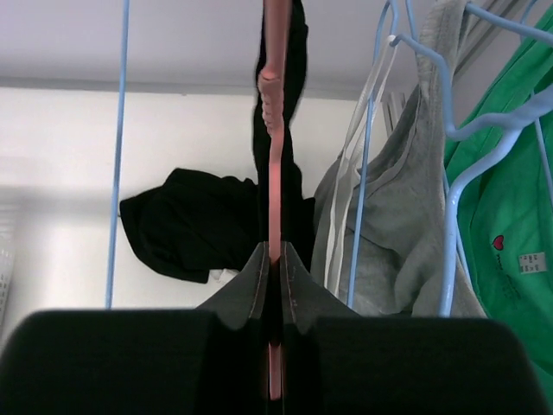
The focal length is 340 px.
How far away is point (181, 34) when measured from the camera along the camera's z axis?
1.694 ft

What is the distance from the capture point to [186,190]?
1.672 ft

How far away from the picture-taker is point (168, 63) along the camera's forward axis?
1.876 ft

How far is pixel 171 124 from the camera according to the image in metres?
0.578

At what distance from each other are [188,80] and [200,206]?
0.853ft

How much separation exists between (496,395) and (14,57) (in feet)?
2.441

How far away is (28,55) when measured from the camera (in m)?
0.549

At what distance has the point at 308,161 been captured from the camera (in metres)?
0.578

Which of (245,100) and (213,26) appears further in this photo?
(245,100)

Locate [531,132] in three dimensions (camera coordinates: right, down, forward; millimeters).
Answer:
(207, -64, 271)

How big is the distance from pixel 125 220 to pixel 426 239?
421 mm

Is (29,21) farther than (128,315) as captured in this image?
Yes

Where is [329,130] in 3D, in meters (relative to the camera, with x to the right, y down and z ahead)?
(0.093, -0.144, 0.601)

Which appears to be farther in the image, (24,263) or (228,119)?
(228,119)

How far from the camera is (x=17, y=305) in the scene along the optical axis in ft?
1.539

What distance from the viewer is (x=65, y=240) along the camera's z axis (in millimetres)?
502

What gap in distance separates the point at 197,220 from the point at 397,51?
1.402 feet
